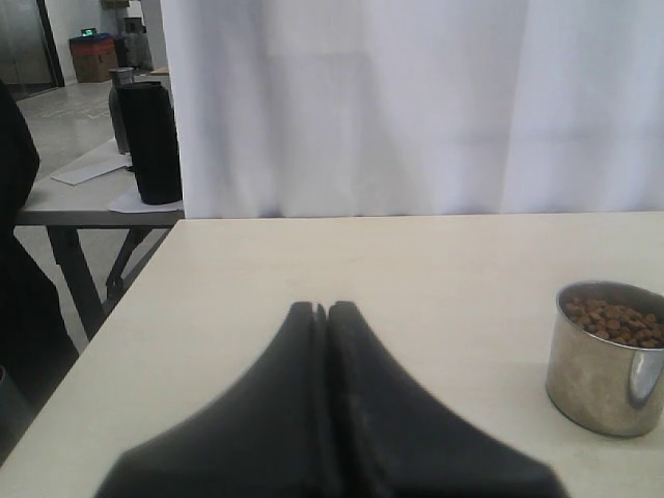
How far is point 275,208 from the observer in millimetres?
713

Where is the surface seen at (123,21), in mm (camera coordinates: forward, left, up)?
(5063, 2019, 2006)

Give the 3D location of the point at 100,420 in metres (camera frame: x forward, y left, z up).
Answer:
(0.388, 0.173, -0.147)

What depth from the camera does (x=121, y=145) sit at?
103.1 centimetres

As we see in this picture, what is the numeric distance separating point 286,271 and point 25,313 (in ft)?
1.675

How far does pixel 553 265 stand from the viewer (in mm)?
570

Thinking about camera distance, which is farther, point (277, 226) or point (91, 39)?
point (91, 39)

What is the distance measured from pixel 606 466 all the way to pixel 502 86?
43.4 cm

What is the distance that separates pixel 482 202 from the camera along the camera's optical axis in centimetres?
69.3

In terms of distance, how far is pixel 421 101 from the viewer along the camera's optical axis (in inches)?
24.96

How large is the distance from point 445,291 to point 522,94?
10.64 inches

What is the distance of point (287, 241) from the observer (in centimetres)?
64.9

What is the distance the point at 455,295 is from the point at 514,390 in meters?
0.137

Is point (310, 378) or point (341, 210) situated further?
point (341, 210)

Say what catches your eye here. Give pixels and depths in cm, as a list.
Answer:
- black flask [153, 141]: 76.7 cm

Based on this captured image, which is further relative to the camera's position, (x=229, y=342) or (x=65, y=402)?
(x=229, y=342)

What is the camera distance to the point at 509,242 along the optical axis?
624 millimetres

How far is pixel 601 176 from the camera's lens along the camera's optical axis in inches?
26.38
